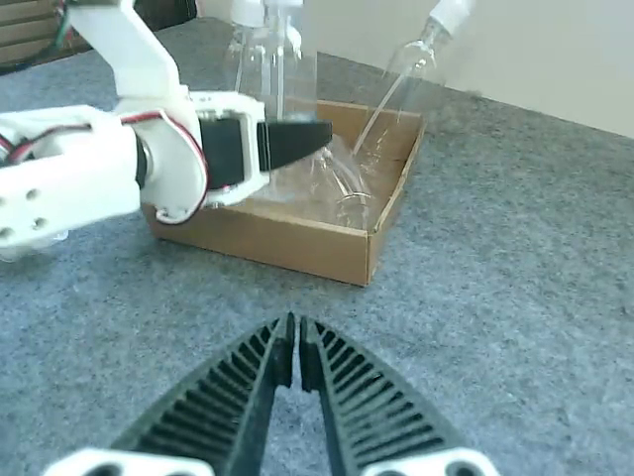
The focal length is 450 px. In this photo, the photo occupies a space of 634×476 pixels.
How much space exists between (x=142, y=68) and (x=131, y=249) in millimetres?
139

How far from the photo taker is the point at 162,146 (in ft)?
0.607

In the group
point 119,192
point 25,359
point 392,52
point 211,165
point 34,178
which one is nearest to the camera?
point 34,178

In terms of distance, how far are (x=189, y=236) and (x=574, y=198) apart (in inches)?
10.57

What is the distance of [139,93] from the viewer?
0.191 m

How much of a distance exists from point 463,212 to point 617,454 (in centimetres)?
16.8

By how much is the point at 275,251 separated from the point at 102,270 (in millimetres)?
108

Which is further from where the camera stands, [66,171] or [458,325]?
[458,325]

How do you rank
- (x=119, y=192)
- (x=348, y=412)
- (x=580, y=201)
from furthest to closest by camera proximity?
(x=580, y=201) > (x=119, y=192) > (x=348, y=412)

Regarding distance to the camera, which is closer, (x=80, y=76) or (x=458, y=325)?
(x=458, y=325)

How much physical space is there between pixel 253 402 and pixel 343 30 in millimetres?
494

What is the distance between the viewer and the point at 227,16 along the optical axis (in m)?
0.628

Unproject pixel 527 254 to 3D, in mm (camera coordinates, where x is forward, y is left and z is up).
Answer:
(280, -125, -10)

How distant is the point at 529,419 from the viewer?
0.660 feet

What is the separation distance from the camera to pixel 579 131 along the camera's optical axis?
15.51 inches

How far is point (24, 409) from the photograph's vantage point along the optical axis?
0.679ft

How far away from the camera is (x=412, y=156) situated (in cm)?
30.6

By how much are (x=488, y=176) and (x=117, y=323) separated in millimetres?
276

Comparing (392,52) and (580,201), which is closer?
(580,201)

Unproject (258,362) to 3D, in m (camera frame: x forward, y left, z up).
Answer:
(0.110, 0.017, -0.030)

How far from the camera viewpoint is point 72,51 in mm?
586

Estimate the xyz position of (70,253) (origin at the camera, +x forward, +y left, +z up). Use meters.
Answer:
(0.287, 0.165, -0.010)

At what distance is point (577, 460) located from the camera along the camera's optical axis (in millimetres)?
187
